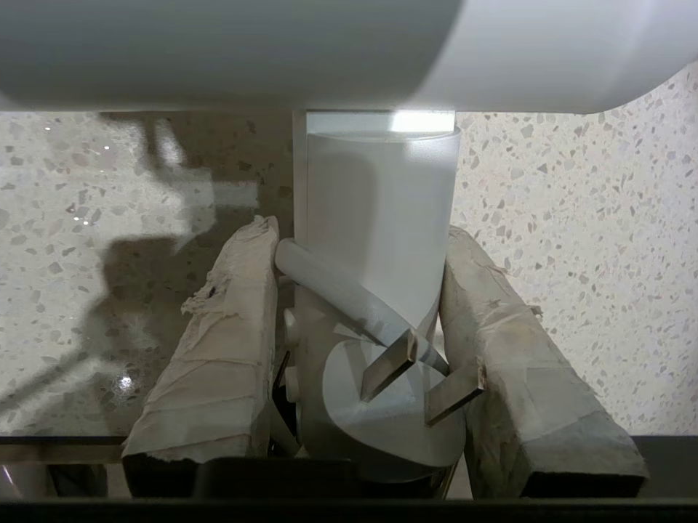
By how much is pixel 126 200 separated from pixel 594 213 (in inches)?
7.55

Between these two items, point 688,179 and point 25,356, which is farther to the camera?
point 688,179

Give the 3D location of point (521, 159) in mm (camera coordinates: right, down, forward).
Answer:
(69, -41, 193)

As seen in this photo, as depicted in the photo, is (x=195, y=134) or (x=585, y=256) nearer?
(x=195, y=134)

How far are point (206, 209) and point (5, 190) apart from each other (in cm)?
5.9

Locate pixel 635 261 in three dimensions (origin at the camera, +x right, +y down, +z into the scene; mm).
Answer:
(135, 0, 229)

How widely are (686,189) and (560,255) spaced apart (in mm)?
70

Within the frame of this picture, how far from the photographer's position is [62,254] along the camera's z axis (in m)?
0.143

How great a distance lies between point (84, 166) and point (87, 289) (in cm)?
4.1

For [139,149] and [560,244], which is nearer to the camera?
[139,149]

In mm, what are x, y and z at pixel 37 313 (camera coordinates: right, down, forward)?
(-102, 17, 146)

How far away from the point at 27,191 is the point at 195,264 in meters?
0.055

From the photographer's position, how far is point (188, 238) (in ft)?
0.514

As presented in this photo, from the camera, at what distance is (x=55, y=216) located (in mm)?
139

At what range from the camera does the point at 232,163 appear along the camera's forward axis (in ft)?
0.505

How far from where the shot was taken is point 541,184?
199mm

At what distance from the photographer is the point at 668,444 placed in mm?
281

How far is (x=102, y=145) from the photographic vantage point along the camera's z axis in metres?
0.138

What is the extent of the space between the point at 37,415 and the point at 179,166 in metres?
0.103

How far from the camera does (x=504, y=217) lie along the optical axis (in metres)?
0.199

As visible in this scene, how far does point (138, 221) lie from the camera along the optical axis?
0.149 meters
